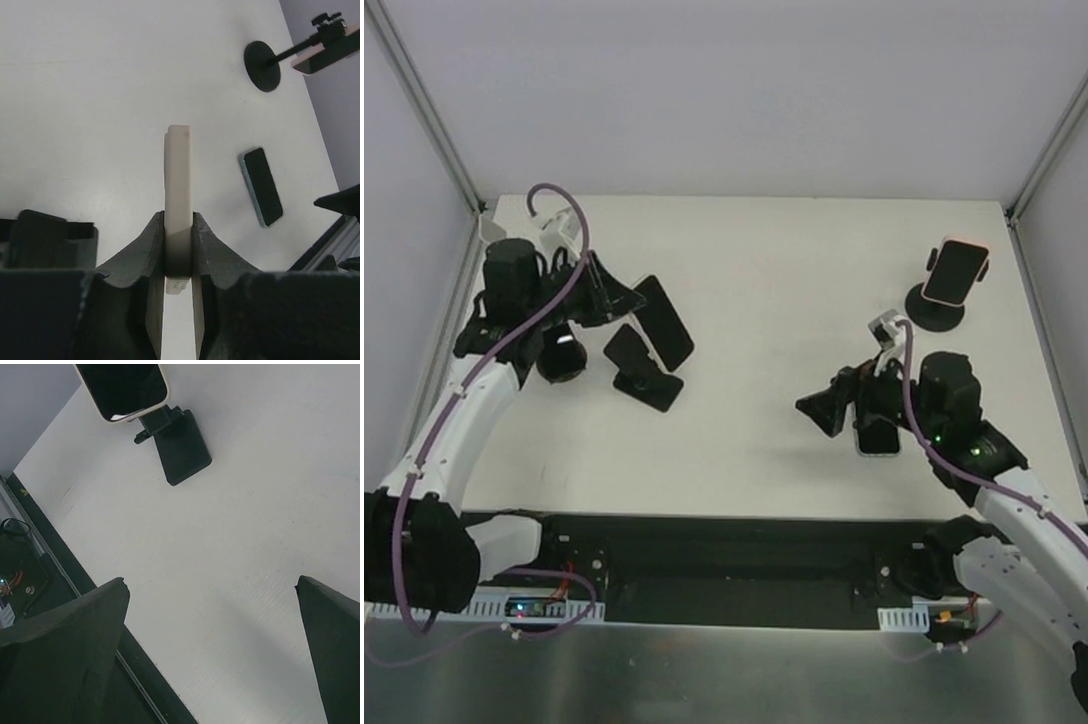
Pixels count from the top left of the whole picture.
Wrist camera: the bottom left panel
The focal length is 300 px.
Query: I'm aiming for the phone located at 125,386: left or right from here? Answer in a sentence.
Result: To bring the tool in line with the phone located at 125,386, nudge it left.
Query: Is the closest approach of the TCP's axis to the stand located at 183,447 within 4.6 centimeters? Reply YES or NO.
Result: NO
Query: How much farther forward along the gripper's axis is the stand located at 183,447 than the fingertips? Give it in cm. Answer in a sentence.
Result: The remaining forward travel before the fingers are even with the stand located at 183,447 is 29.8 centimeters.
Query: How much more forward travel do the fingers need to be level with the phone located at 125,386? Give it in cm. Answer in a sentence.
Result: Looking down the gripper's axis, the fingertips are behind the phone located at 125,386 by 20.9 centimeters.
